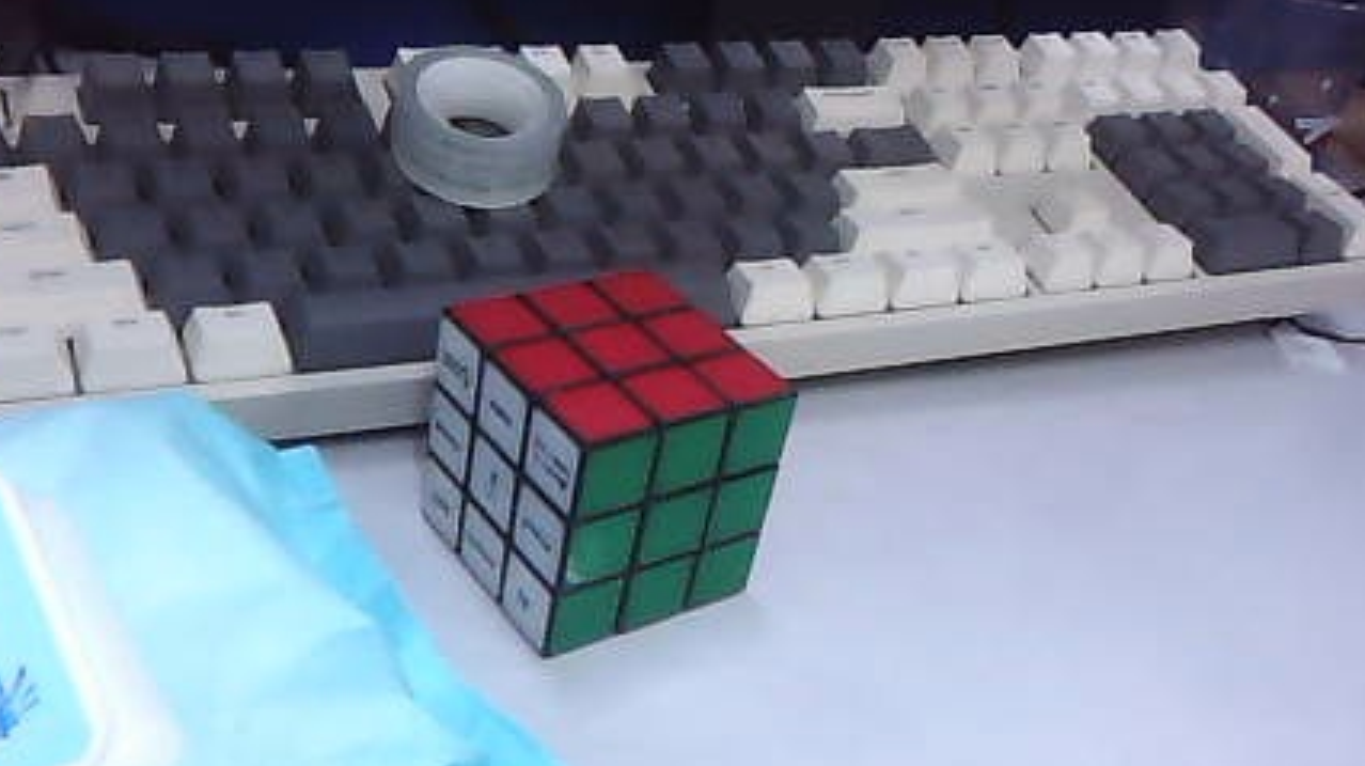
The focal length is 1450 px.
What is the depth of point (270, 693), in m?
0.223
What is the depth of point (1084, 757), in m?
0.312
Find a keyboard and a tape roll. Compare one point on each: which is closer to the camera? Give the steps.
Keyboard: at (139, 222), depth ≈ 36.4 cm
Tape roll: at (479, 116), depth ≈ 41.1 cm
Depths: 36.4 < 41.1
Answer: keyboard
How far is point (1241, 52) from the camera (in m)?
0.547
